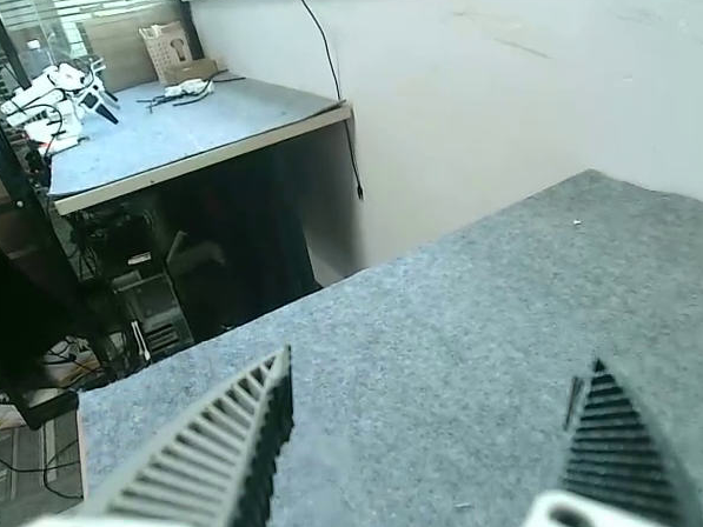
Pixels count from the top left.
Prompt: Checking: how far is the desk @ (197,118) from the surface at (589,437) in centimetres? Return JSON.
Response: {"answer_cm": 134.3}

Prompt: Can you tell how far the desk @ (197,118) is from the camera in centimetres? Return JSON.
Response: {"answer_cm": 130.7}

Prompt: Of the surface at (352,140) and the surface at (508,118), which has the smaller depth? Return JSON.
Response: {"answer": "surface at (508,118)"}

Prompt: Is it the surface at (512,122) or the surface at (229,369) that's farther from the camera? Return JSON.
Response: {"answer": "surface at (512,122)"}

